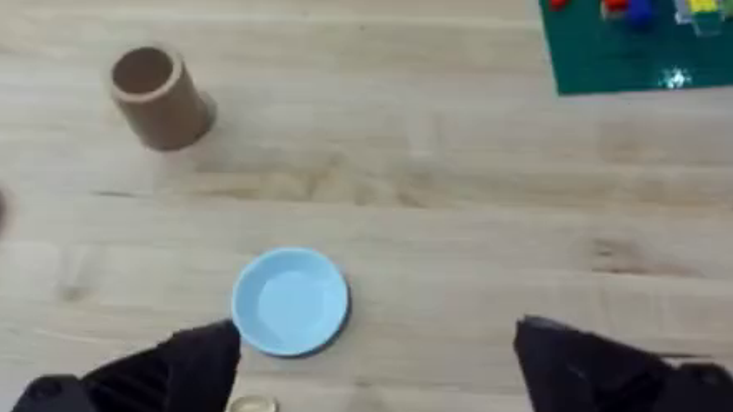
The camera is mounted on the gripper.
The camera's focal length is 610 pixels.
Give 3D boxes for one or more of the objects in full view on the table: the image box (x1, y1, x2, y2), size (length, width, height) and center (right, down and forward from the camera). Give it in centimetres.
- brown cup: [110, 45, 213, 151], [6.3, 5.7, 5.8], [-15.4, -7.9, 47.6] cm

